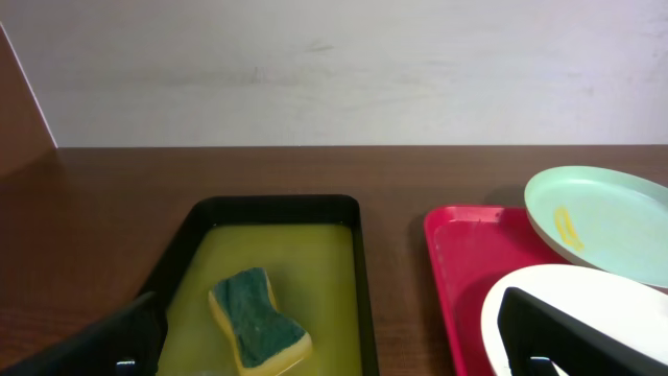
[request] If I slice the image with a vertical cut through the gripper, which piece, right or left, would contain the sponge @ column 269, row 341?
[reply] left
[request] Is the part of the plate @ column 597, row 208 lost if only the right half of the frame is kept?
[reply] no
